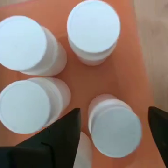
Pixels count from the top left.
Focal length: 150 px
For the tool tip to get to the orange basket near (129, 70), move it 2.3 cm to the right, 1.3 cm up and 7.1 cm forward.
